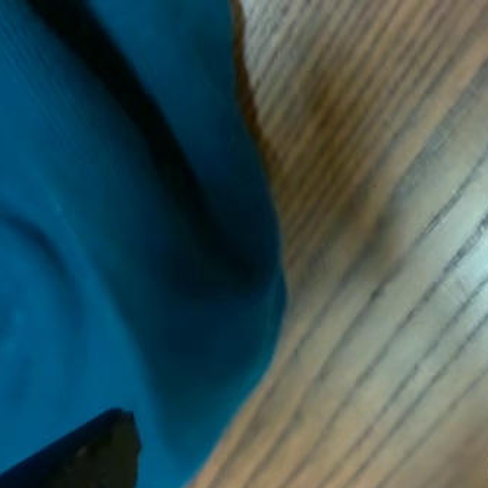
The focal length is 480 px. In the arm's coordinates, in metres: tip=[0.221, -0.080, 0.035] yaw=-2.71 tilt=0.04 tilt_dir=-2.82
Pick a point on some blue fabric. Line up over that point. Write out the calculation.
Blue fabric: at (59, 302)
Going straight down, the gripper lands at: (311, 317)
Gap right in the image ≈ -0.070 m
Gap up in the image ≈ 0.005 m
Image right, in the arm's axes = (cos(yaw), sin(yaw)) = (cos(-2.71), sin(-2.71)) = (-0.908, -0.418)
Image up, in the arm's axes = (-sin(yaw), cos(yaw)) = (0.418, -0.908)
Move = gap right * image right + gap up * image up = -0.070 * (-0.908, -0.418) + 0.005 * (0.418, -0.908) = (0.066, 0.025) m
Target = tip + move = (0.221, -0.080) + (0.066, 0.025) = (0.287, -0.055) m
Distance to move = sqrt(0.066^2 + 0.025^2) = 0.071 m
Lined up to begin with (within 0.02 m)? 0.071 >= 0.02, so no
